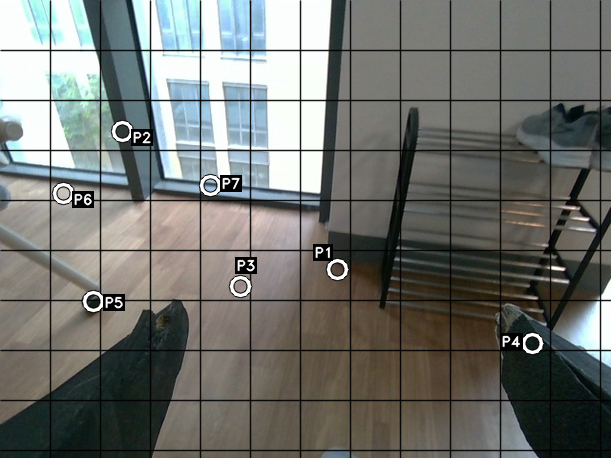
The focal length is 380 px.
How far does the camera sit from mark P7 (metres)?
The camera sees mark P7 at a depth of 1.62 m.
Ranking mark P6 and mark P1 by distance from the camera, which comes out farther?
In terms of distance to the camera, between mark P6 and mark P1 the larger belongs to mark P6.
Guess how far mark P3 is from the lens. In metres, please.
From the look of it, mark P3 is 1.10 m from the camera.
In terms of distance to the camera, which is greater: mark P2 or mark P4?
Between mark P2 and mark P4, the one lying at greater depth is mark P2.
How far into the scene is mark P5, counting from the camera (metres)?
Along the camera's viewing axis, mark P5 is 1.02 m out.
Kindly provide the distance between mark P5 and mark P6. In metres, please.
The segment joining mark P5 and mark P6 has a length of 0.81 m.
